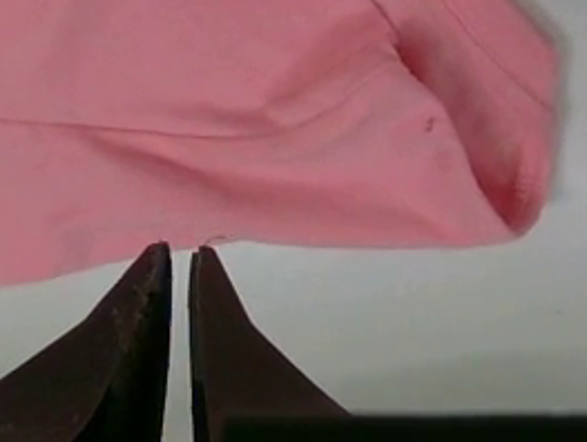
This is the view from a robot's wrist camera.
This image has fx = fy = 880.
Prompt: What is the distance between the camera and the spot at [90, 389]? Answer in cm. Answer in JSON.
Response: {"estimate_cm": 8.6}

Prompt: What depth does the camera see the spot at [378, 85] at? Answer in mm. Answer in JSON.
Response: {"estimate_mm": 269}

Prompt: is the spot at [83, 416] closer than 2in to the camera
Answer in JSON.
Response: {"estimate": false}

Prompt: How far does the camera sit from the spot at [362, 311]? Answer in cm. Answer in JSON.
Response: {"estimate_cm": 32.5}

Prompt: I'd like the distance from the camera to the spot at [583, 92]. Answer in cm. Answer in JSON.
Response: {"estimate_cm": 26.6}

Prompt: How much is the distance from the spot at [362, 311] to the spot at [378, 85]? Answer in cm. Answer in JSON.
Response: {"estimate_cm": 9.3}

